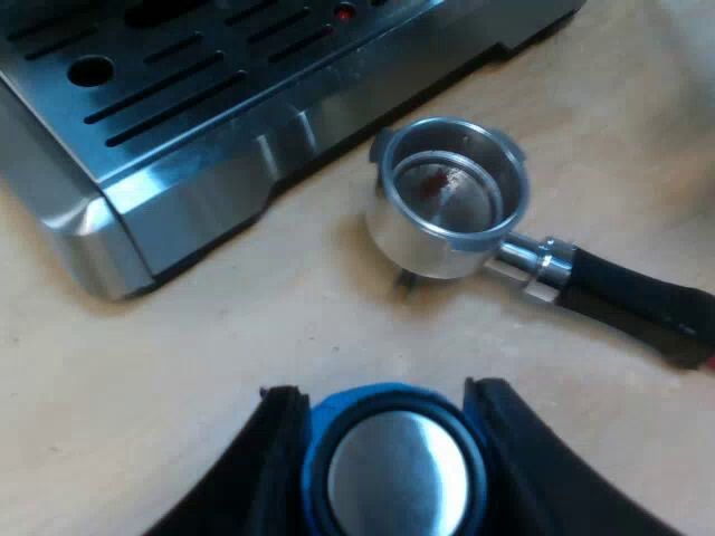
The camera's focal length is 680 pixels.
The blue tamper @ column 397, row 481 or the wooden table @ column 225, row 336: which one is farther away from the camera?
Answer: wooden table
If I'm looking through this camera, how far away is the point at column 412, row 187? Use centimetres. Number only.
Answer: 28
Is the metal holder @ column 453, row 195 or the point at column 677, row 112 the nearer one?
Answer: metal holder @ column 453, row 195
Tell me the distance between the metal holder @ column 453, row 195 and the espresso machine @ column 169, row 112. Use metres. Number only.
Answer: 0.12
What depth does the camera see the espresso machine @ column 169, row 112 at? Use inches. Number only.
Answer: 11
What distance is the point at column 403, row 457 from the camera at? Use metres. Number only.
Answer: 0.09
